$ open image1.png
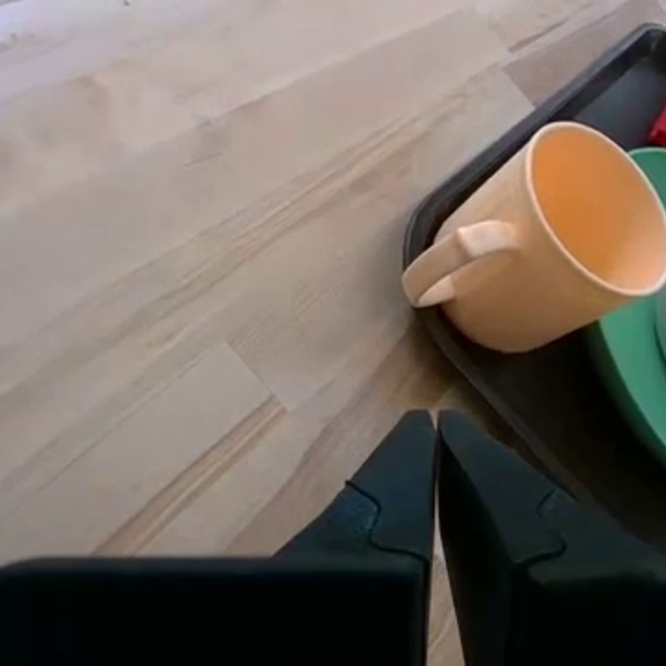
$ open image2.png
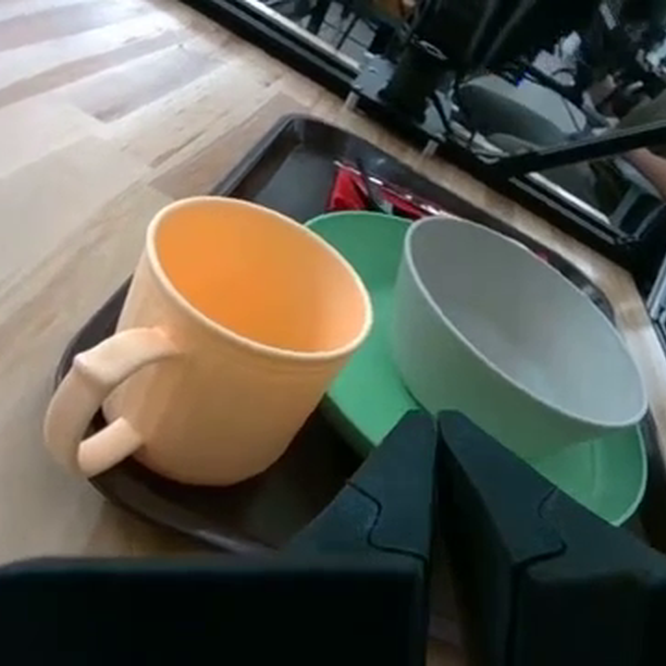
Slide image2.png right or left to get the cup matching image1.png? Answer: right
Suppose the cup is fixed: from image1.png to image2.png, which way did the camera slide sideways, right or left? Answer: right
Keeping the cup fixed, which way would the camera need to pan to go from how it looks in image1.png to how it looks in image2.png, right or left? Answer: right
